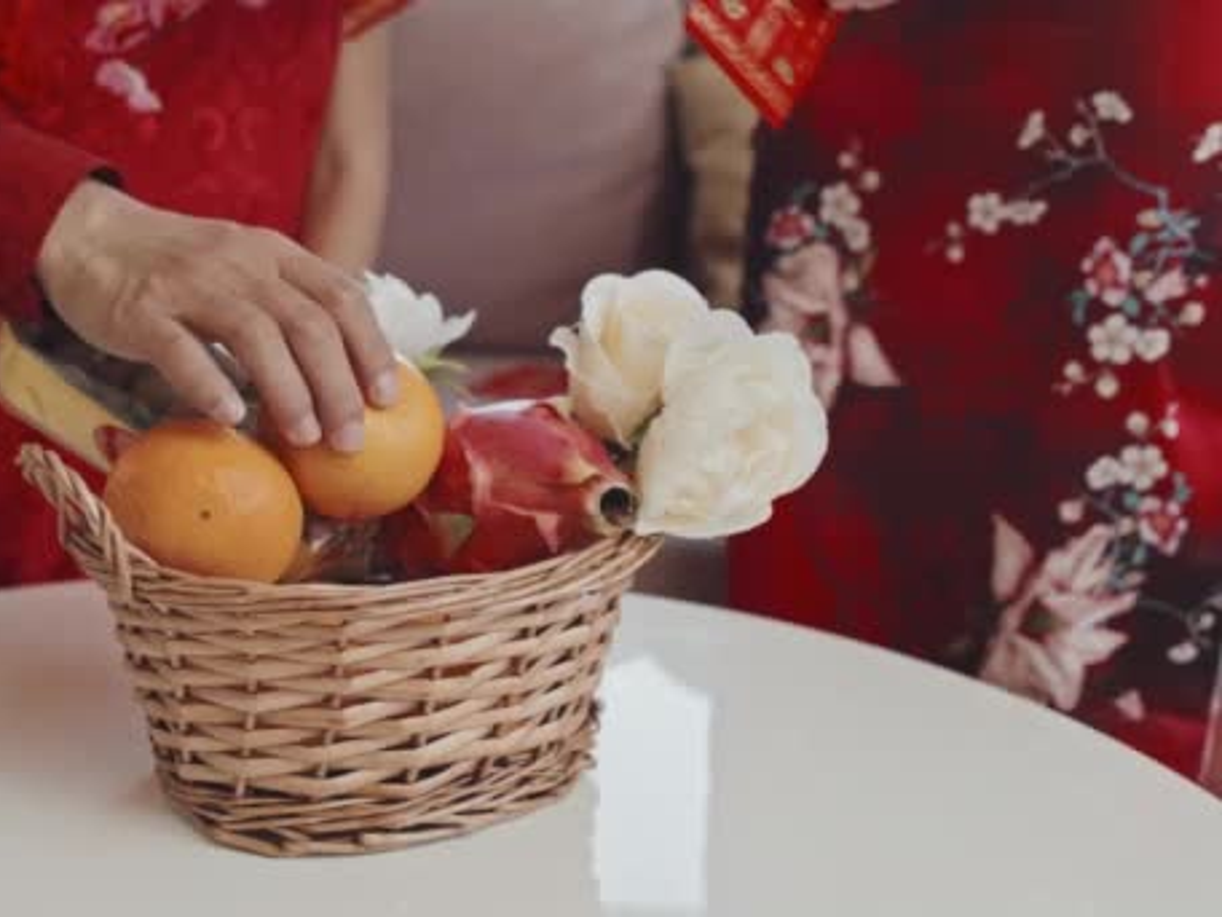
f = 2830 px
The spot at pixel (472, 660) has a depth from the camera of 1.23 metres.
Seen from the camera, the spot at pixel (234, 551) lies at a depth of 1.22 metres.
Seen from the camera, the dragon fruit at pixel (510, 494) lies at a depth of 1.26 metres.
